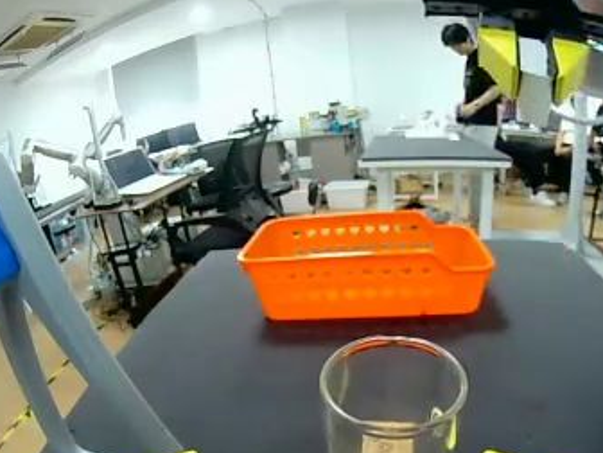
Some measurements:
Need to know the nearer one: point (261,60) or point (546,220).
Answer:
point (546,220)
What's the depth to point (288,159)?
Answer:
approximately 13.9 ft
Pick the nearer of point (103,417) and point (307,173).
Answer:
point (103,417)
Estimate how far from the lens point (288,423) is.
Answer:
approximately 1.0 ft
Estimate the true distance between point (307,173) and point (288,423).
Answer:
approximately 12.4 ft
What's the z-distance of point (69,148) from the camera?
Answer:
approximately 7.6 ft
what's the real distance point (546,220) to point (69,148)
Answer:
approximately 12.7 ft
